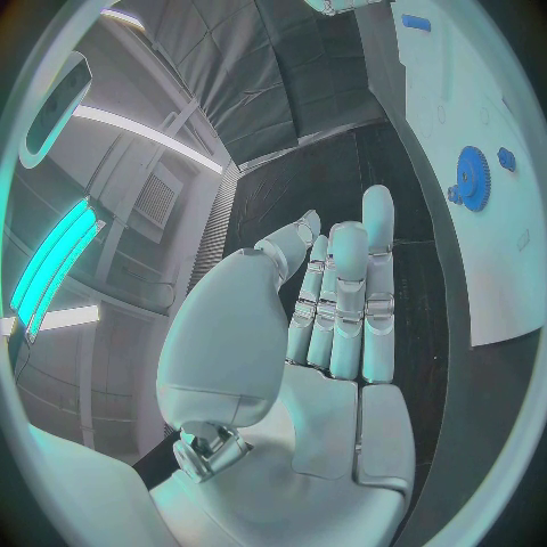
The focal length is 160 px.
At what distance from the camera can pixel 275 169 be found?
3.741ft

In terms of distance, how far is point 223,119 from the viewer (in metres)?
0.979

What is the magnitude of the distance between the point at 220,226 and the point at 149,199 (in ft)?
4.557

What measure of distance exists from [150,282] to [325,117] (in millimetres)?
2494

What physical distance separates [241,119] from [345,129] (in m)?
0.794

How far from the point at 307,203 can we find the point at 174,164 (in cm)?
237.5

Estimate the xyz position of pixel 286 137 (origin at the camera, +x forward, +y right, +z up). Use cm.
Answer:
(103.3, 8.1, 84.9)

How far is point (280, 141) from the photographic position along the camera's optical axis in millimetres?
1080

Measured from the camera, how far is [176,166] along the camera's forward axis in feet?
6.516

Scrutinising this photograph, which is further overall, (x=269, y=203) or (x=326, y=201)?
(x=269, y=203)

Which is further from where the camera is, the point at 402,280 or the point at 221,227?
the point at 221,227

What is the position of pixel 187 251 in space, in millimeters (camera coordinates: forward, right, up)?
(1702, -1085, 214)

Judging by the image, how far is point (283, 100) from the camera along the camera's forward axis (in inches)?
31.64

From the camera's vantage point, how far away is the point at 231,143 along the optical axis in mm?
1179

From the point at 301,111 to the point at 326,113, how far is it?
0.581 feet

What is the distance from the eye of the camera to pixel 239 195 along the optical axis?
4.315ft

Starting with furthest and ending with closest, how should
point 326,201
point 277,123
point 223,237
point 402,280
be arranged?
point 223,237 → point 277,123 → point 326,201 → point 402,280

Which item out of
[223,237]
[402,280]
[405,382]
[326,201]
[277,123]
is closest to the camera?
[405,382]

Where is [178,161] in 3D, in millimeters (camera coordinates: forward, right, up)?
(2002, -1616, 1479)

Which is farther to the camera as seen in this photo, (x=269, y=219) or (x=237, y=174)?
(x=237, y=174)

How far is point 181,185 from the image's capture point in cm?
214.2

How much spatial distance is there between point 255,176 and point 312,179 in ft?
1.955

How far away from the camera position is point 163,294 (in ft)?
5.693
